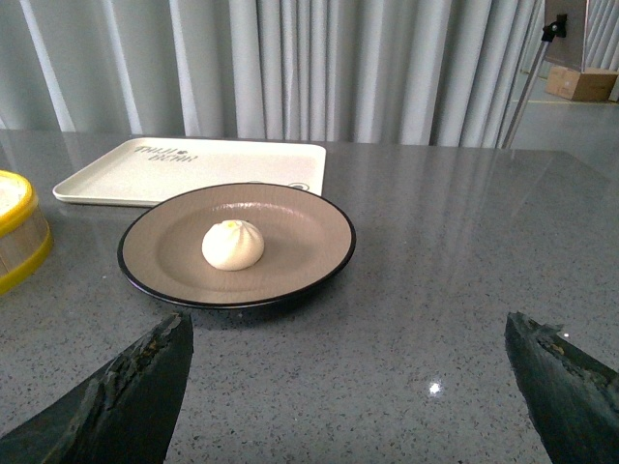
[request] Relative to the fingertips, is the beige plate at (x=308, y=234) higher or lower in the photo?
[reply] The beige plate at (x=308, y=234) is higher in the photo.
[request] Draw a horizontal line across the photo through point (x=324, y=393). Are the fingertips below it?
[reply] No.
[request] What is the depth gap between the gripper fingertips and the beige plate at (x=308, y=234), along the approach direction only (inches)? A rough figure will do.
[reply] Depth-wise, along the approach, the beige plate at (x=308, y=234) lies in front of the fingers by 11 inches.
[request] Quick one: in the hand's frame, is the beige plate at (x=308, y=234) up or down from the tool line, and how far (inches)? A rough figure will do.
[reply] The up/down move of the end effector in its own frame that lines it up with the beige plate at (x=308, y=234) is 5 inches down.
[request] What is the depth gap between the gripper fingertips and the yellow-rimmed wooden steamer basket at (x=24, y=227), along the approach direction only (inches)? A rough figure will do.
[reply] Depth-wise, along the approach, the yellow-rimmed wooden steamer basket at (x=24, y=227) lies in front of the fingers by 10 inches.
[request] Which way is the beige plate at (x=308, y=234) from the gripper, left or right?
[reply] The beige plate at (x=308, y=234) is positioned to the gripper's left.
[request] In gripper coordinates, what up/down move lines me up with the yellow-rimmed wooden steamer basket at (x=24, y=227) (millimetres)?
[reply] The up/down offset of the yellow-rimmed wooden steamer basket at (x=24, y=227) from the tool axis, in the tool frame, is 111 millimetres down.
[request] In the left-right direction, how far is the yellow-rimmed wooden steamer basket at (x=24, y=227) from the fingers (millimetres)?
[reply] The horizontal offset in the image from the tool tip to the yellow-rimmed wooden steamer basket at (x=24, y=227) is 290 millimetres left.
